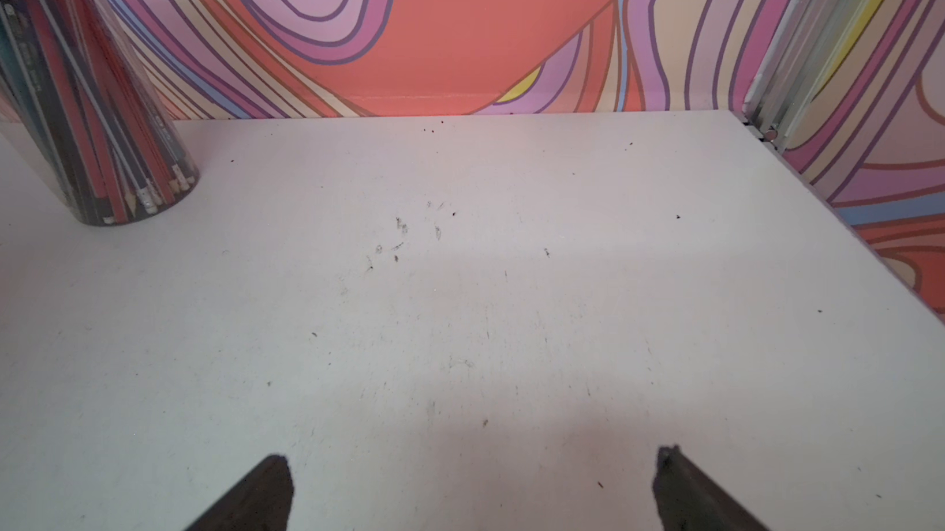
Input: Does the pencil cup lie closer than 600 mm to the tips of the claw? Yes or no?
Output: yes
